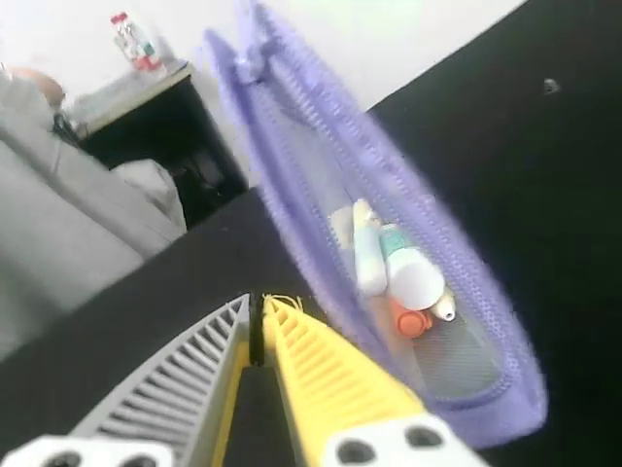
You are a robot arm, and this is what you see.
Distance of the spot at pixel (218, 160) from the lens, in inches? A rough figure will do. That's 56 in.
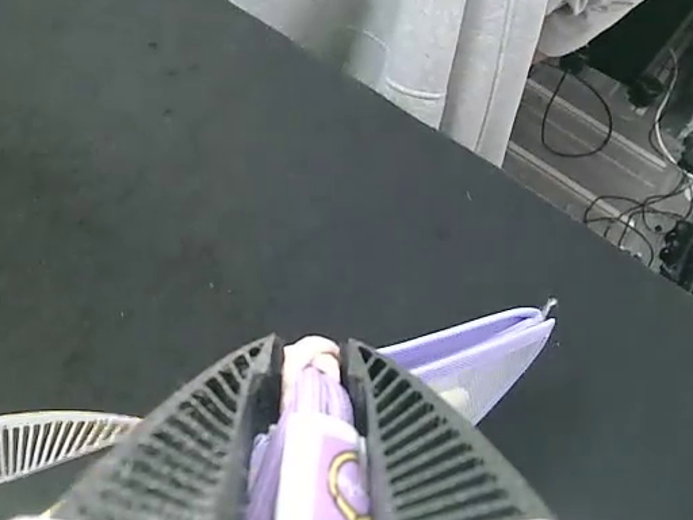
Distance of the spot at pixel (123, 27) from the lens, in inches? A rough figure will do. That's 19 in.
